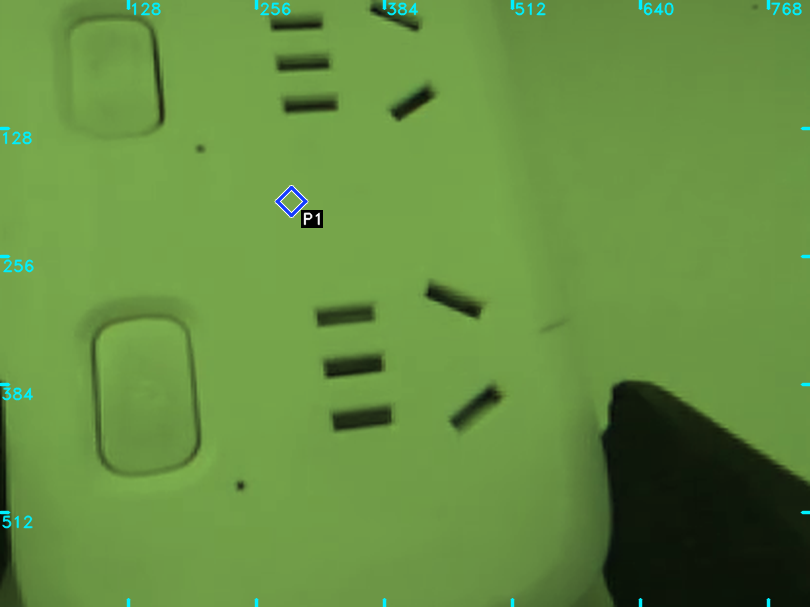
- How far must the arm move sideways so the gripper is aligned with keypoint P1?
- Left: 0.003 metres
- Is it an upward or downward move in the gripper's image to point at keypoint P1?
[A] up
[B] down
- [A] up
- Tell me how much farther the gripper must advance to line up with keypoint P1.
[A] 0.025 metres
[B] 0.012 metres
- [B] 0.012 metres
